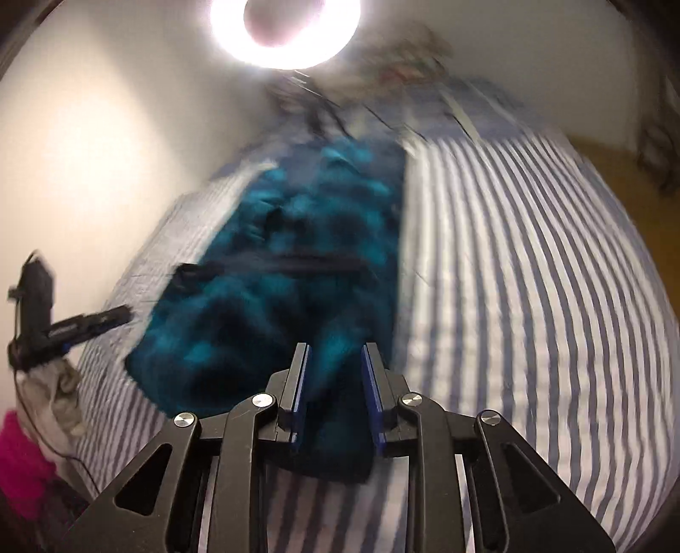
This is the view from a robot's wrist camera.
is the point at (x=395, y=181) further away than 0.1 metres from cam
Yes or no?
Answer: Yes
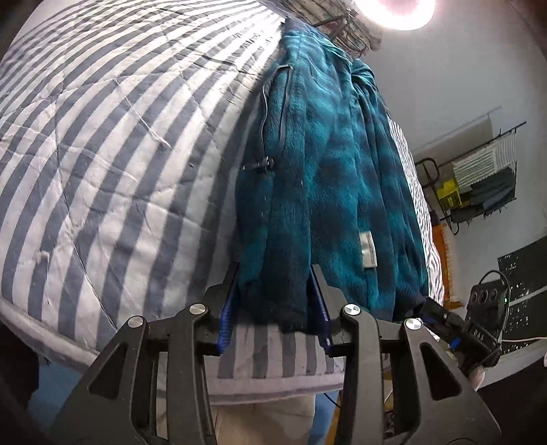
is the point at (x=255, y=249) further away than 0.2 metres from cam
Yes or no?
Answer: No
